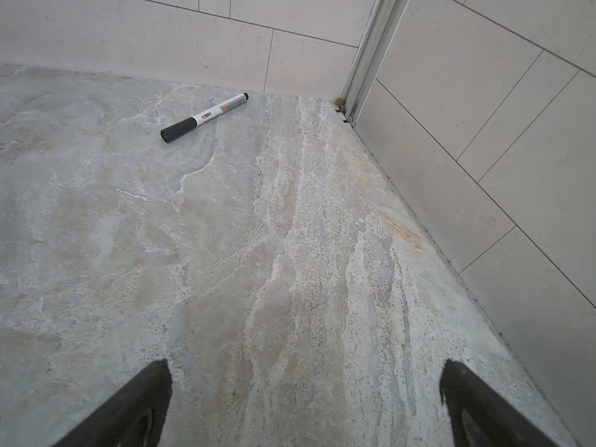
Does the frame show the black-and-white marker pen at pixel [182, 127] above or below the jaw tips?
above
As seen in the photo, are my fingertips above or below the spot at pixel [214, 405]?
above
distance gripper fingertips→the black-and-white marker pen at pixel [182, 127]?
10.8 inches
